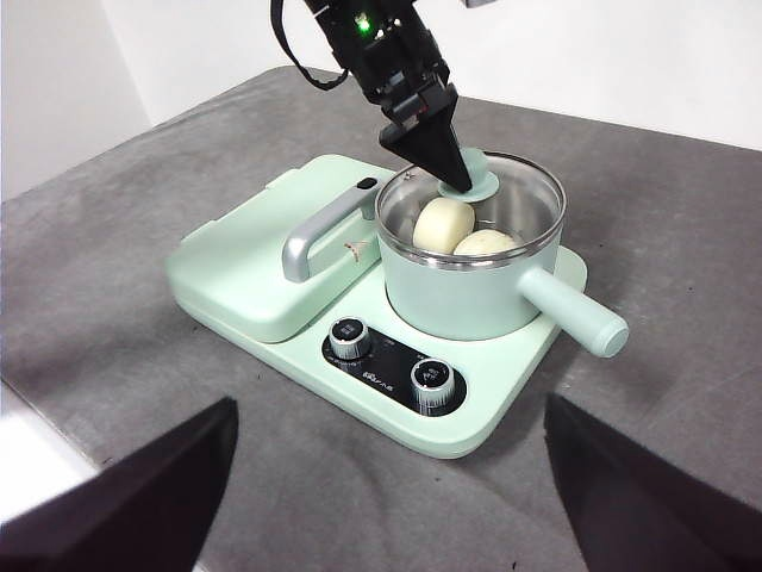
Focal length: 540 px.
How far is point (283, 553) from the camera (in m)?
0.394
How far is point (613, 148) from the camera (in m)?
0.759
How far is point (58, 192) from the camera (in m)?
0.828
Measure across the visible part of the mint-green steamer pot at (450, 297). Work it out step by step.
Real size ≈ 16.0 cm
Edges: (493, 338), (514, 157)
Apparent size = √((514 − 493)² + (338 − 157)²) = 182 px
